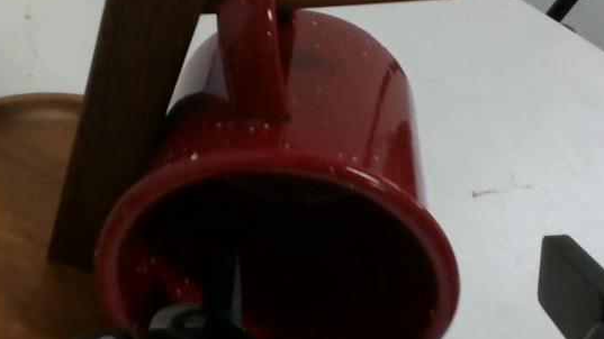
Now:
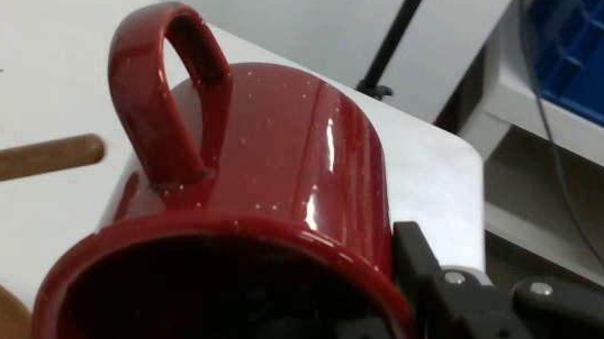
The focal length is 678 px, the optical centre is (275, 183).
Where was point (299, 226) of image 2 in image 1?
moved
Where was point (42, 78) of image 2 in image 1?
out of view
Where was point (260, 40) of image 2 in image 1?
out of view
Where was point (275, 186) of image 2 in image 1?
moved
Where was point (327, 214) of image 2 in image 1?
moved
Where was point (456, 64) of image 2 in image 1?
out of view
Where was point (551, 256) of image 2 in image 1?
out of view
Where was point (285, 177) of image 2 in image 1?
moved
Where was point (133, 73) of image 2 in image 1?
moved
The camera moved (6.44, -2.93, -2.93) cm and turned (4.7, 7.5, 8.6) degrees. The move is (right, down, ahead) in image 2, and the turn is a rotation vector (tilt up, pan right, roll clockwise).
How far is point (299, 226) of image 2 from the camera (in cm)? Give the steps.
Same point in image 1: it moved, so can't triangulate
Depth ~ 13.7 cm
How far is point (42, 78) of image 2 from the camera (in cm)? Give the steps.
Same point in image 1: out of view, so can't triangulate
Depth ~ 49.2 cm
